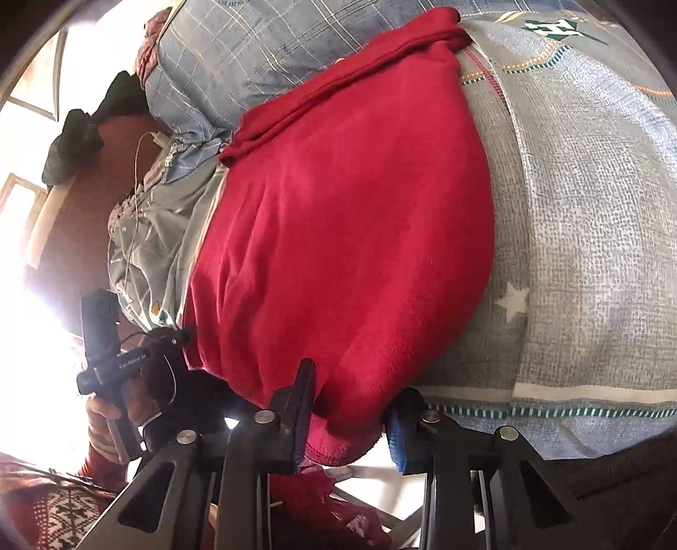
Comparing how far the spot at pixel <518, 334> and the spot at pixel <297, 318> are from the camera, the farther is the spot at pixel <297, 318>.
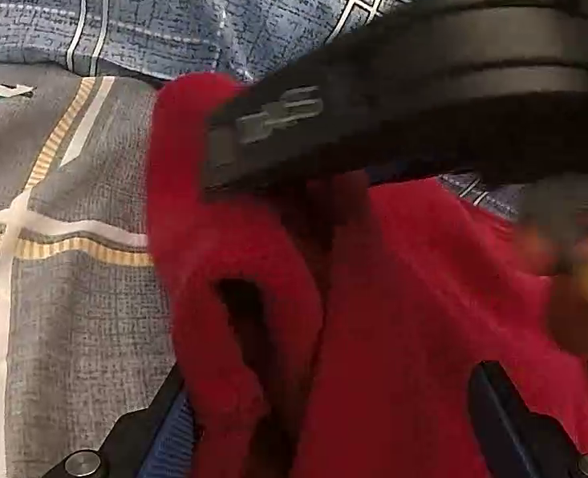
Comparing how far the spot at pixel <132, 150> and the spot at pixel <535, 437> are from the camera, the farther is the spot at pixel <132, 150>.
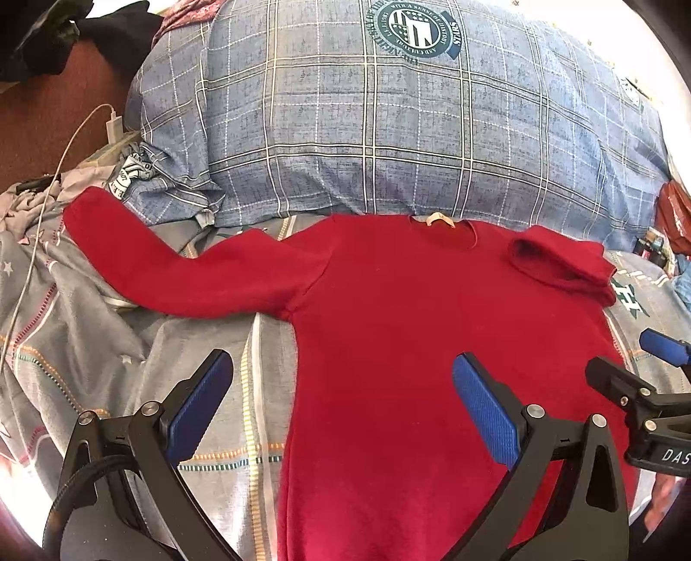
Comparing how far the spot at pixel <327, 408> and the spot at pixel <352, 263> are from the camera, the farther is the spot at pixel <352, 263>.
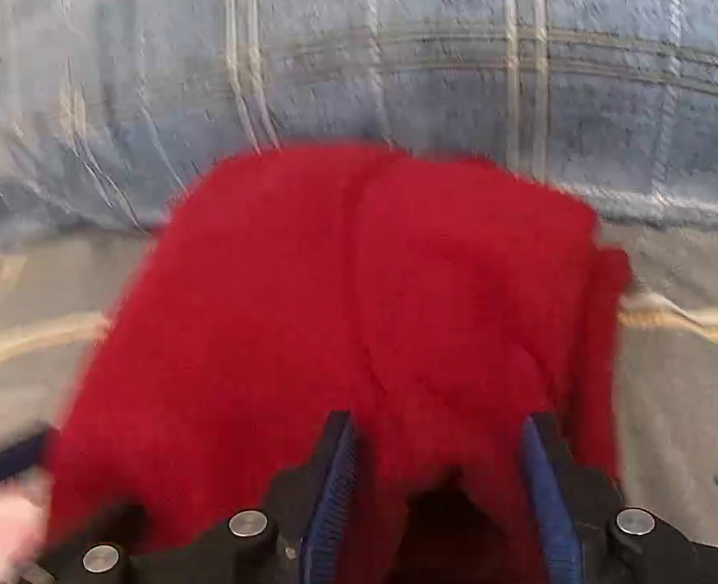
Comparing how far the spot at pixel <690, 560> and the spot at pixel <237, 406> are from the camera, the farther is the spot at pixel <237, 406>.
